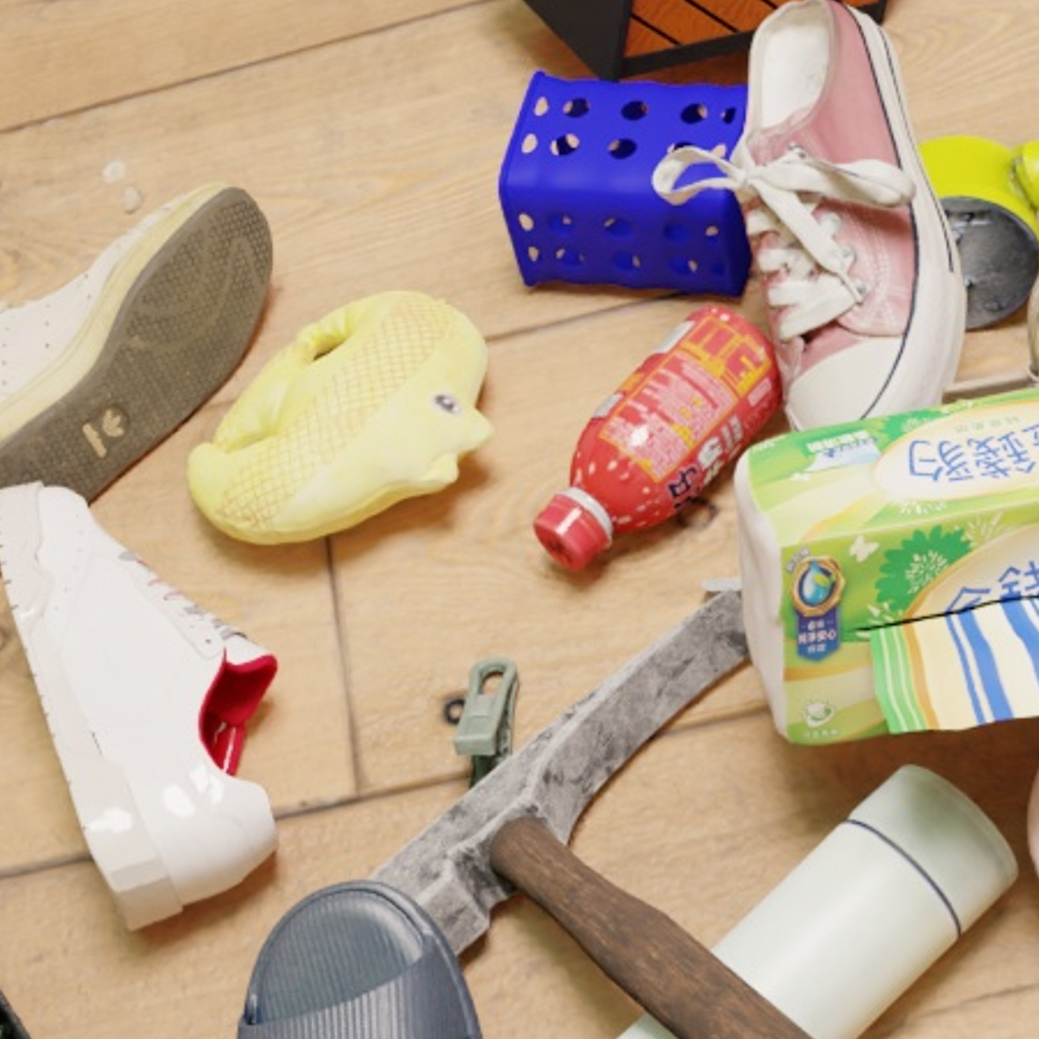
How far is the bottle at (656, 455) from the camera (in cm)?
99.0
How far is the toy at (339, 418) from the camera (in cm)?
104.0
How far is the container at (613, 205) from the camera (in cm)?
105.6
